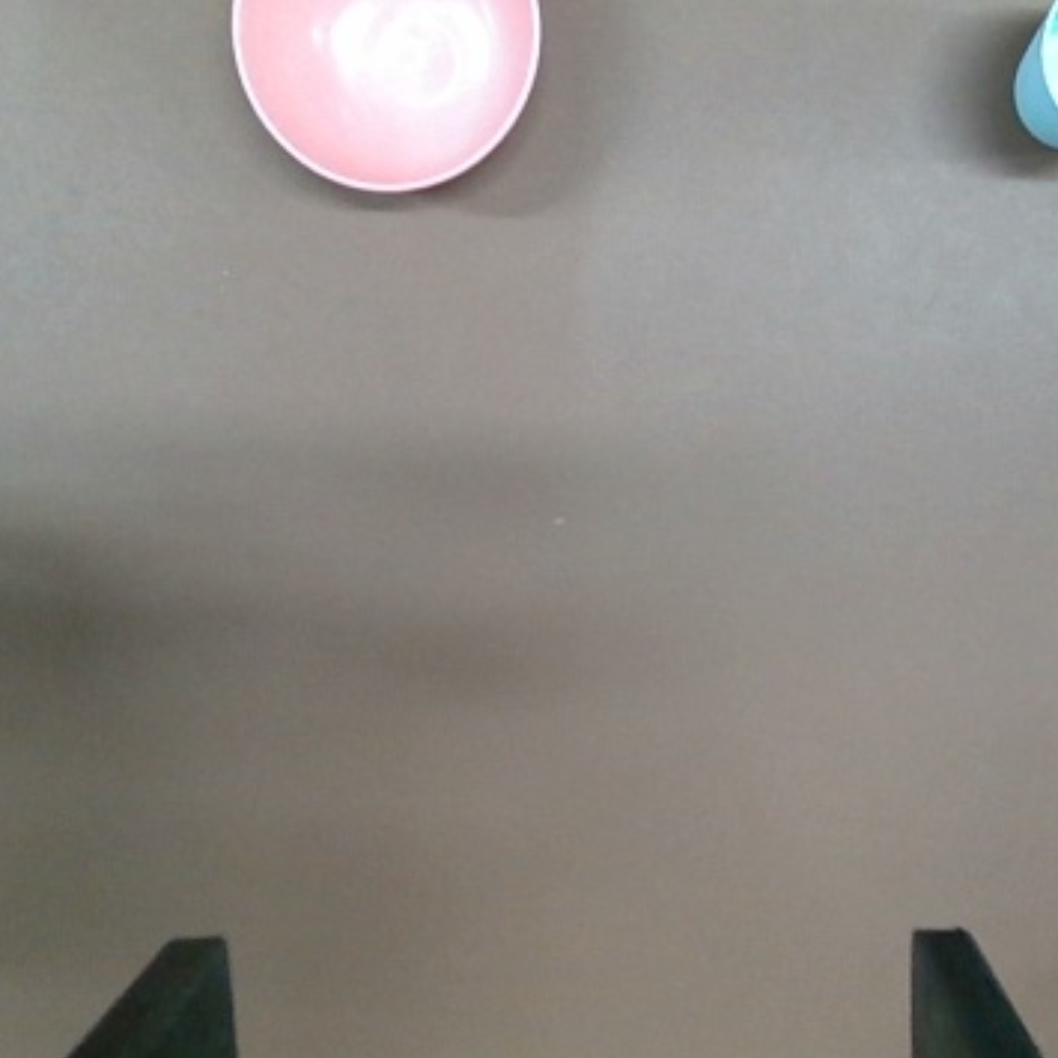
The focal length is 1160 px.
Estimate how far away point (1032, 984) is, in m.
0.612
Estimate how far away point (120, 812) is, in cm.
61.4
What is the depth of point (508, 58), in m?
0.518
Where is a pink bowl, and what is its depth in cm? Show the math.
Location: (385, 22)
Edge pixels: (233, 26), (537, 26)
Size in the image = 537 - 233 = 304 px
Actual size: about 13.2 cm
Depth = focal length * actual size / size in the image = 1160 * 13.2 / 304 = 50.4 cm
